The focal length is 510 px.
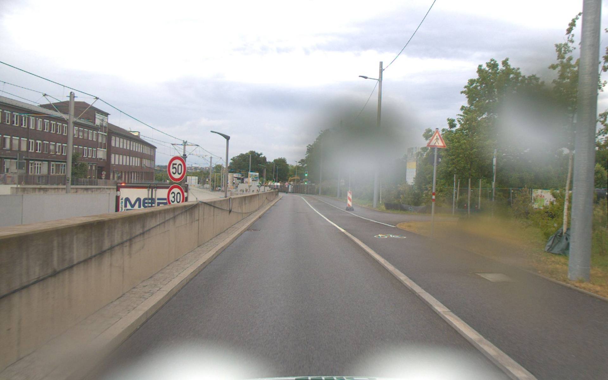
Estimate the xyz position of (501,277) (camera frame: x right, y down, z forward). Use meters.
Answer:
(3.27, 1.47, 8.67)

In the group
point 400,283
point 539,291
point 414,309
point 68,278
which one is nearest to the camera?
point 68,278

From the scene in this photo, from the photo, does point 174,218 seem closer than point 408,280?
No

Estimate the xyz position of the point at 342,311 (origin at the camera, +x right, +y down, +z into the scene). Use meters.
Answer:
(0.43, 1.51, 6.50)

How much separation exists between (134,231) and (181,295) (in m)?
1.12

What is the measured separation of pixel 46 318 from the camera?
435cm

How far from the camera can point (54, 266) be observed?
14.8ft

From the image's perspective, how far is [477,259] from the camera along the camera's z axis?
35.6ft

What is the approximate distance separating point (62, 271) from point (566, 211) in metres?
15.0

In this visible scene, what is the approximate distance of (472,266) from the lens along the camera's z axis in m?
9.87

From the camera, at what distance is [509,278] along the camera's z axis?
28.5ft

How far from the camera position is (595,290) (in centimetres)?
744

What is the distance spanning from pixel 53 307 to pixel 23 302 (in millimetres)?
511

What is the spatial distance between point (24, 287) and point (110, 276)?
1.84m

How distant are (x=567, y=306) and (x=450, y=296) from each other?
4.79 ft

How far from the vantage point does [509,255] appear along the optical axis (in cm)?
1144

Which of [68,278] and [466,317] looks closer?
[68,278]

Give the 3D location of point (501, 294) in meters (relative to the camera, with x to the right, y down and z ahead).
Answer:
(2.74, 1.45, 7.26)

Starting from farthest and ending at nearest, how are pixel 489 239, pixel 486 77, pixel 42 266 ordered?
pixel 486 77, pixel 489 239, pixel 42 266

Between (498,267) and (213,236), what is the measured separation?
734 centimetres

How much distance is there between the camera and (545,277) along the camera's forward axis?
872 cm

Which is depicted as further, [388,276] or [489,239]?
[489,239]

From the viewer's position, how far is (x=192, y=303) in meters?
6.81
